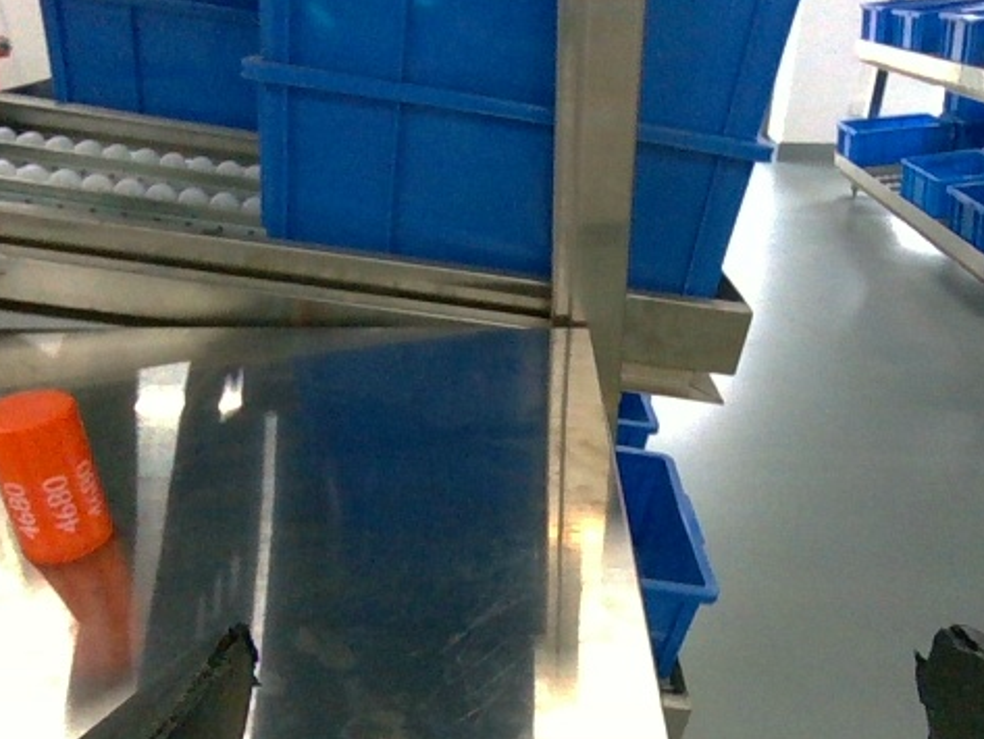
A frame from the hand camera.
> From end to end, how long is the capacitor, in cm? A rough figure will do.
10 cm.
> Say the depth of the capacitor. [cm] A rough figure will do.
42 cm.
